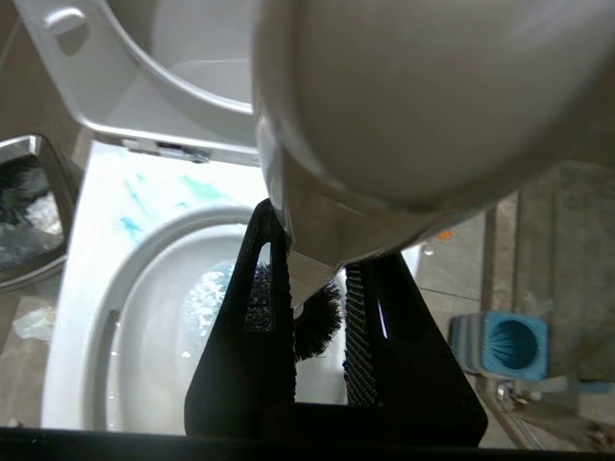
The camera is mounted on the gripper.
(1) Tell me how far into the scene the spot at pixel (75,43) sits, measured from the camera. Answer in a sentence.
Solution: The distance from the camera to the spot at pixel (75,43) is 334 mm.
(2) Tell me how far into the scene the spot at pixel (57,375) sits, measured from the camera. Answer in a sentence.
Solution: The distance from the camera to the spot at pixel (57,375) is 420 mm.
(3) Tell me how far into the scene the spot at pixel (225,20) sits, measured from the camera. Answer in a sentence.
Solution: The distance from the camera to the spot at pixel (225,20) is 323 mm.
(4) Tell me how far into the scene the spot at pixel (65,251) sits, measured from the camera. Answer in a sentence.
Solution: The distance from the camera to the spot at pixel (65,251) is 569 mm.
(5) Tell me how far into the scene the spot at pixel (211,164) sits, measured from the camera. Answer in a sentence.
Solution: The distance from the camera to the spot at pixel (211,164) is 483 mm.
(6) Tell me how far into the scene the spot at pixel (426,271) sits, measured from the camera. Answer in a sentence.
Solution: The distance from the camera to the spot at pixel (426,271) is 907 mm.
